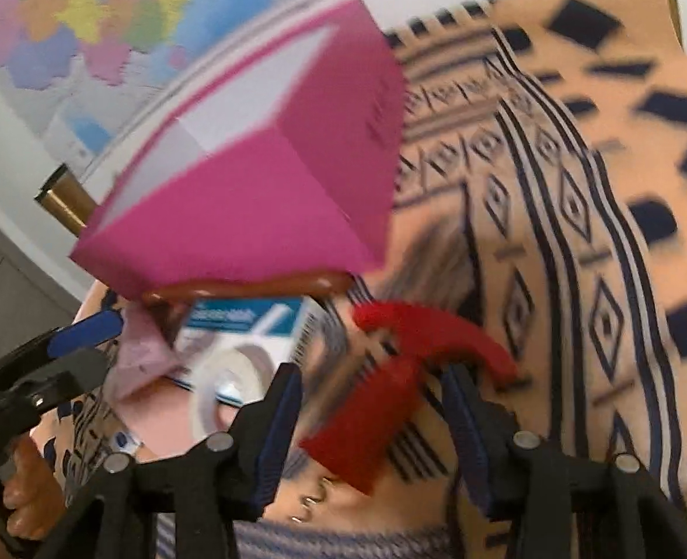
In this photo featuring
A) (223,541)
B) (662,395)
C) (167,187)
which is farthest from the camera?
(167,187)

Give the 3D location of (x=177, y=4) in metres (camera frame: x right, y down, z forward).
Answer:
(-0.217, -0.343, 0.317)

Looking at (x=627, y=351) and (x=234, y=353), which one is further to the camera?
(x=234, y=353)

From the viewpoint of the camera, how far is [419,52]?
295 millimetres

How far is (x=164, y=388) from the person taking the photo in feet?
0.690

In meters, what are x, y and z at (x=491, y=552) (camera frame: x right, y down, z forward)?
(0.049, 0.094, 0.089)

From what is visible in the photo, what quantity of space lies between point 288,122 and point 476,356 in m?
0.121

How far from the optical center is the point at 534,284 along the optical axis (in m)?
0.144

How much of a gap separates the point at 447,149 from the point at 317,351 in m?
0.164

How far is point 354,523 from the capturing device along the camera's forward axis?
0.398 feet

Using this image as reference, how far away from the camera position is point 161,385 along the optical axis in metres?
0.214

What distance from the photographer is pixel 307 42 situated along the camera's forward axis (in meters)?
0.301

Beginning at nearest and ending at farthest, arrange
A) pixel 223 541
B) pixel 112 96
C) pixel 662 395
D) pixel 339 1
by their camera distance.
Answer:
1. pixel 223 541
2. pixel 662 395
3. pixel 339 1
4. pixel 112 96

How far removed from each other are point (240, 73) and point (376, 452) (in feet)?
1.272

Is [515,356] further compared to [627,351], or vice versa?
[515,356]

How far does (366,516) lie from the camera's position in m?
0.121

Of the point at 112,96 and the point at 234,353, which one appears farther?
the point at 112,96

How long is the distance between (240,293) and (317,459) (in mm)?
136

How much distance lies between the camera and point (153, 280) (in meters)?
0.264

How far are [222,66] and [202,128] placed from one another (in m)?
0.088

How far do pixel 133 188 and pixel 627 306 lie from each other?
1.460ft

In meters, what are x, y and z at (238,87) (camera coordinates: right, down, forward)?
(-0.123, -0.218, 0.358)

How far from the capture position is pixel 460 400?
3.60 inches
